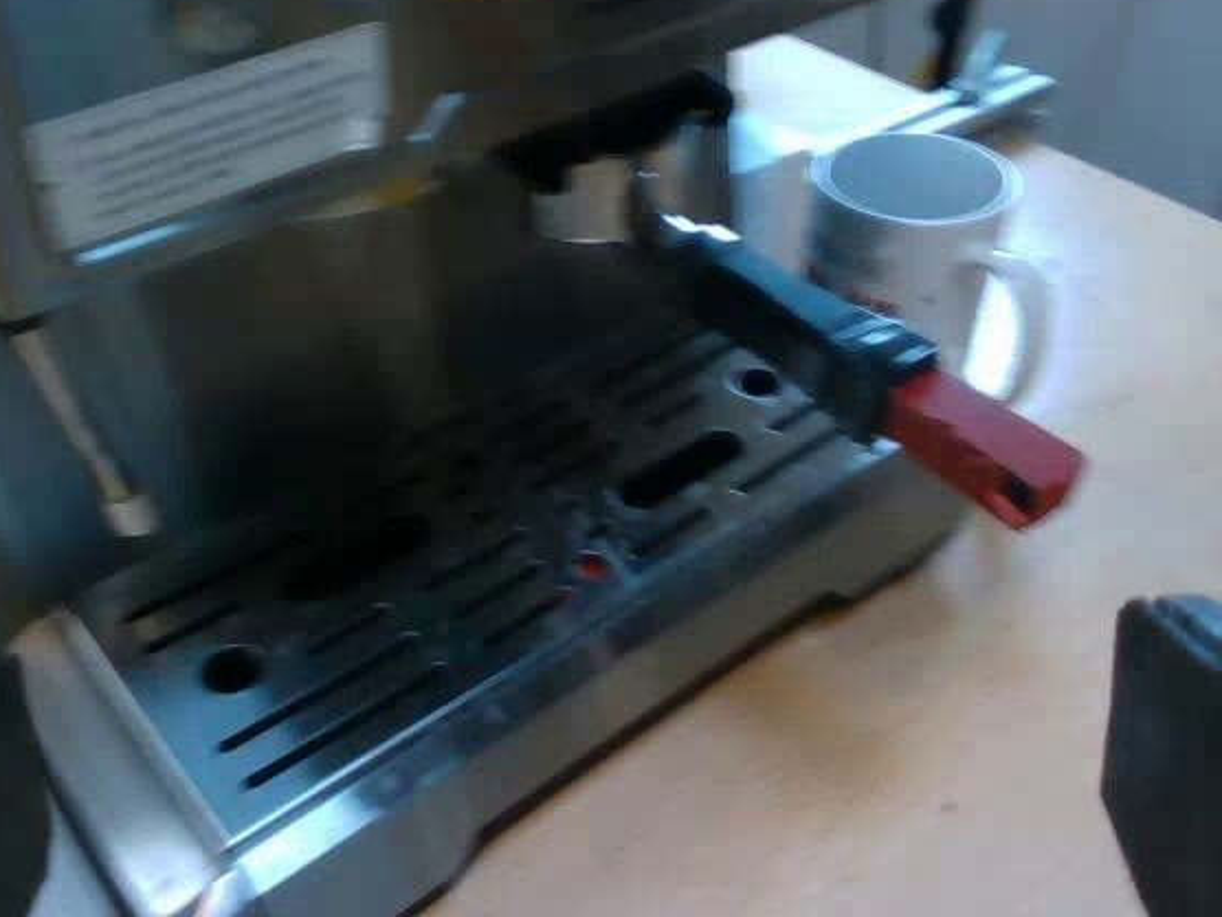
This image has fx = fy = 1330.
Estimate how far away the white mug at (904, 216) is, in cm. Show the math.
True size ~ 11.3 cm
Endpoints: (817, 158), (1047, 312)
Apparent size = sqrt((1047 - 817)**2 + (312 - 158)**2) = 277 px
Depth = focal length * true size / apparent size = 1330 * 11.3 / 277 = 54.3 cm
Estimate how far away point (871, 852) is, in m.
0.408
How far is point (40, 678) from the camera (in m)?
0.396
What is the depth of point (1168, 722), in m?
0.110
